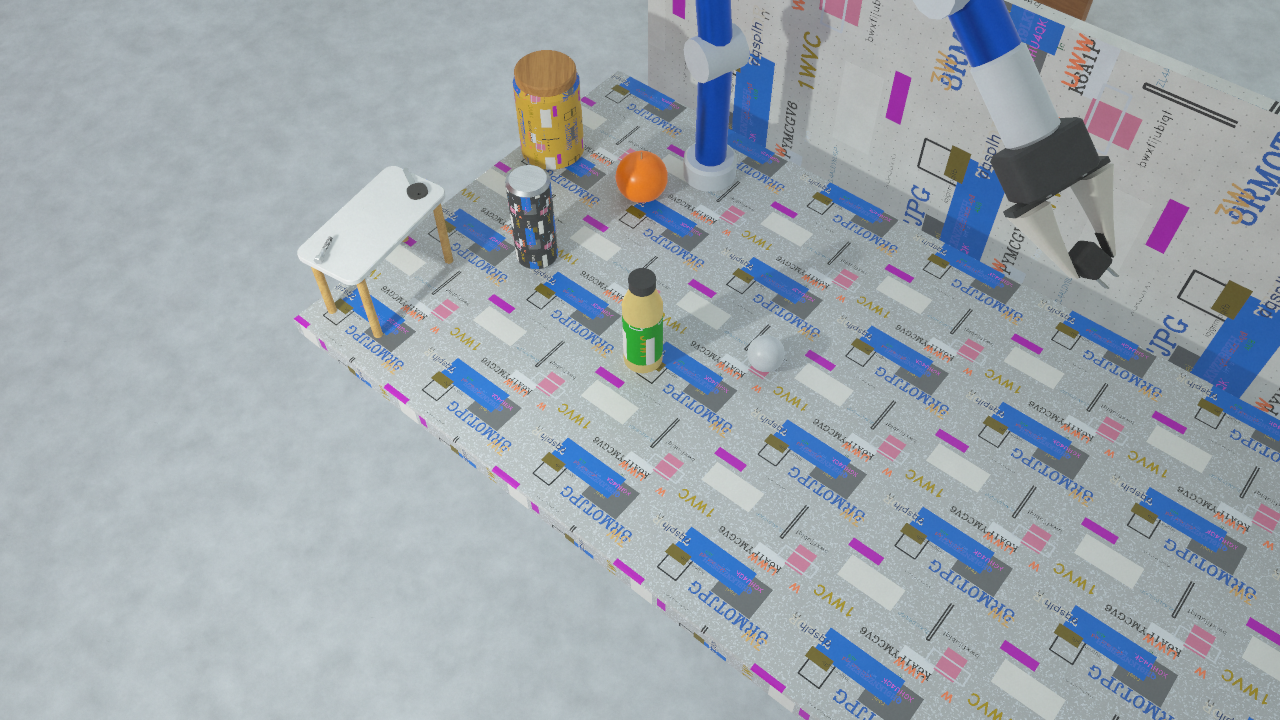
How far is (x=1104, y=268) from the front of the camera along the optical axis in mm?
888

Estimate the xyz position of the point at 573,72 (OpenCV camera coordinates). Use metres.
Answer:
(-0.084, -0.365, 1.356)

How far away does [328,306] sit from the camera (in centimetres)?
129.1

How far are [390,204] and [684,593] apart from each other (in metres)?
0.56

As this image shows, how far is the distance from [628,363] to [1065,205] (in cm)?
57.1

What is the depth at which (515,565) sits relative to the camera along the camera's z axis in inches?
74.46

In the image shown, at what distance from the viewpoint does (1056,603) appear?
106.9 cm

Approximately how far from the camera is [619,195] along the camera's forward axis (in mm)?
1419

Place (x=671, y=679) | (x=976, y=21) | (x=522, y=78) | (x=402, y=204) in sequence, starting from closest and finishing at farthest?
1. (x=976, y=21)
2. (x=402, y=204)
3. (x=522, y=78)
4. (x=671, y=679)

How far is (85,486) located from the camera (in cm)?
199.6

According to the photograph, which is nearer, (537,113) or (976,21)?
(976,21)

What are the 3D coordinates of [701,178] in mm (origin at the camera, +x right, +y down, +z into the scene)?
(81, -238, 1401)

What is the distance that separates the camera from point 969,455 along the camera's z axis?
3.849 feet

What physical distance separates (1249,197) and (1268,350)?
0.691 feet

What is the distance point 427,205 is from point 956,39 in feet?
2.14

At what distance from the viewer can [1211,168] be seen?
1.15 meters

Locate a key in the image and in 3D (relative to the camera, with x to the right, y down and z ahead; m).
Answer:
[414, 187], at (-0.267, -0.204, 1.265)

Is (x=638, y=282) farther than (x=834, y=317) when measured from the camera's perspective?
No

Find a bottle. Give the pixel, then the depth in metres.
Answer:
[642,322], 1.168 metres
